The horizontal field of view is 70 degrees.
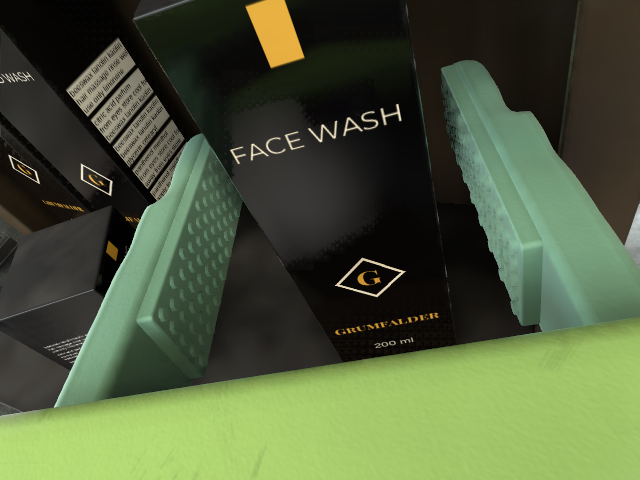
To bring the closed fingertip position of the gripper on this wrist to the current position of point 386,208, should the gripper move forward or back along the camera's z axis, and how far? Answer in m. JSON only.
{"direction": "back", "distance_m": 0.019}

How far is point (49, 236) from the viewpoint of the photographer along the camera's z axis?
18.8 centimetres

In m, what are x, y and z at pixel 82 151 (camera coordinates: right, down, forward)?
(-0.111, -0.041, 0.213)

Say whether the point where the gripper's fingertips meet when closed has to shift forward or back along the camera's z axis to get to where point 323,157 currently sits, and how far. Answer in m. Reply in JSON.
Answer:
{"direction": "back", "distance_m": 0.034}

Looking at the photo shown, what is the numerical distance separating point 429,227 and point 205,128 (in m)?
0.066

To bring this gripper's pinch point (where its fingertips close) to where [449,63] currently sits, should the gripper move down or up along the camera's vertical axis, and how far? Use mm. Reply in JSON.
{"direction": "up", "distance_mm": 29}

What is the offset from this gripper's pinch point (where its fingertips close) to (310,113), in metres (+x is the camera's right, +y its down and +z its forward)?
(-0.006, 0.009, -0.043)

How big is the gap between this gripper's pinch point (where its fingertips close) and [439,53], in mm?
58

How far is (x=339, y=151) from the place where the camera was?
0.350ft

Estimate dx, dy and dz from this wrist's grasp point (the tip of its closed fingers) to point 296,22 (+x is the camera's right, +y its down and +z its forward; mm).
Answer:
(-8, -3, -58)

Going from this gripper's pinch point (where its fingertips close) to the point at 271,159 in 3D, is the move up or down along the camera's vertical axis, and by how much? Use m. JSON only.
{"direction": "down", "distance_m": 0.018}

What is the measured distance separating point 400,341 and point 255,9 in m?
0.136

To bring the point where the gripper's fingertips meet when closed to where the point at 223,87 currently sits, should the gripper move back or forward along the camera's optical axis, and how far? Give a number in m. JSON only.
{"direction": "back", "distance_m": 0.049}

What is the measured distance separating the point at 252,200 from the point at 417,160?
0.042 m

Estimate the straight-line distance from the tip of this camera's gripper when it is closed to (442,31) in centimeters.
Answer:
5.7

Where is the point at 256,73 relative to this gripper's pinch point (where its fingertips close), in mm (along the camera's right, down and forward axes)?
(-17, 4, -51)

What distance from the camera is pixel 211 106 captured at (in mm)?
96

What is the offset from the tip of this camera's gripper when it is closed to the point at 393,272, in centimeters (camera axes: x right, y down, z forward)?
(1.9, 4.7, 0.3)

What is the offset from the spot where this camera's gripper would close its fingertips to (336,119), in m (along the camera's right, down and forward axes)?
(0.000, 0.010, -0.042)

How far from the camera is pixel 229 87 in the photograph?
9.3 cm
